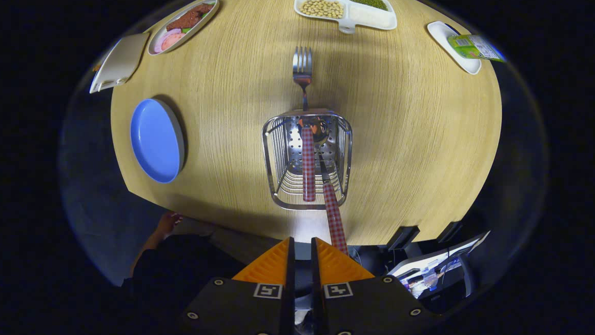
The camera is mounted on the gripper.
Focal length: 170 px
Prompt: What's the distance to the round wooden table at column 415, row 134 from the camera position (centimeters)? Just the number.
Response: 20.2

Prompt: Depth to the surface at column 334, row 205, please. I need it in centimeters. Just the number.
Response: 16.2

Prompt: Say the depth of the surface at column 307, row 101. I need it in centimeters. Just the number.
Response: 19.9

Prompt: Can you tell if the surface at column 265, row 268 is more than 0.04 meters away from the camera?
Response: yes

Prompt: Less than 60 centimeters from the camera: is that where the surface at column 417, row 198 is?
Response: yes

